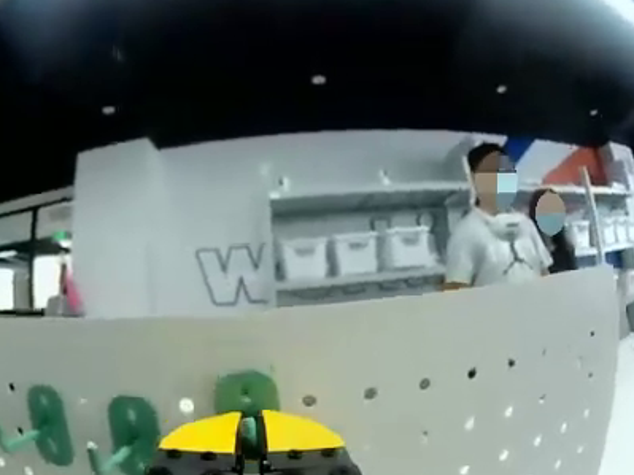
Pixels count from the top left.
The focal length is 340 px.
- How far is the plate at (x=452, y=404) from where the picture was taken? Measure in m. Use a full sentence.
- The depth at the plate at (x=452, y=404) is 0.14 m.
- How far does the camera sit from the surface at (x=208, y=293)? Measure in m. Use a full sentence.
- Looking through the camera, the surface at (x=208, y=293) is about 2.57 m away.
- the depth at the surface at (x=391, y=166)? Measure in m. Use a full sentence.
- The camera is separated from the surface at (x=391, y=166) by 2.92 m.
